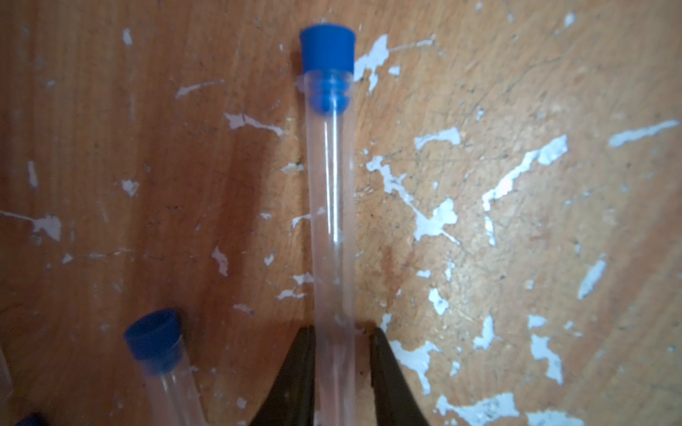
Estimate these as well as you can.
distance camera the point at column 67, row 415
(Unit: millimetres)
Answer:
117
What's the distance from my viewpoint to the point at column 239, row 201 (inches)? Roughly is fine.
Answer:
3
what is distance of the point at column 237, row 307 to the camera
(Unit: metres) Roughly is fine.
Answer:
0.10
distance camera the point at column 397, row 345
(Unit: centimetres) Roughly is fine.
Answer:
9
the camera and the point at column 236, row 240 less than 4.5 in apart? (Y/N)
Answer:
Y
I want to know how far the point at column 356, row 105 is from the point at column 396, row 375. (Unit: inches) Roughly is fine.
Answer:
3
